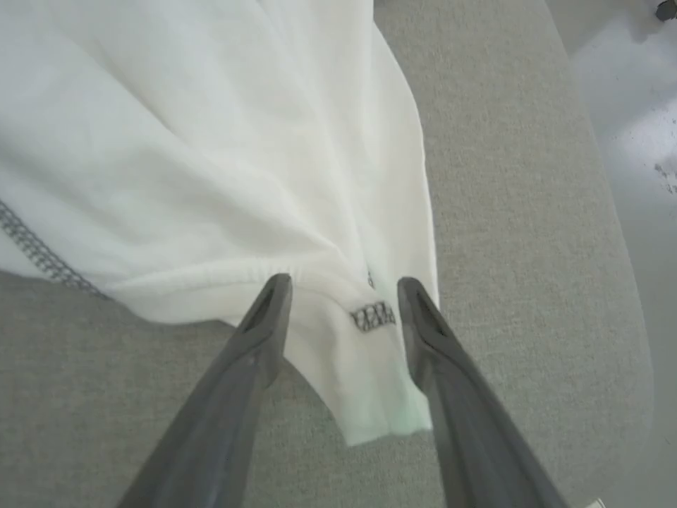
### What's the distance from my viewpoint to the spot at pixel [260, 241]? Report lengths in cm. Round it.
It's about 13 centimeters away.

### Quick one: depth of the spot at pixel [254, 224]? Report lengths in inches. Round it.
The spot at pixel [254, 224] sits about 5 inches away.

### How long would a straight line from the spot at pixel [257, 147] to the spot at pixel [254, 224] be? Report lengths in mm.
I'd say 38 millimeters.

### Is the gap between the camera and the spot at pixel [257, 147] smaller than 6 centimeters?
No

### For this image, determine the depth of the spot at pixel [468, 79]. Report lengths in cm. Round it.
Around 21 centimeters.

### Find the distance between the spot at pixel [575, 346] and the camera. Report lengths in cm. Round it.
Somewhere near 18 centimeters.

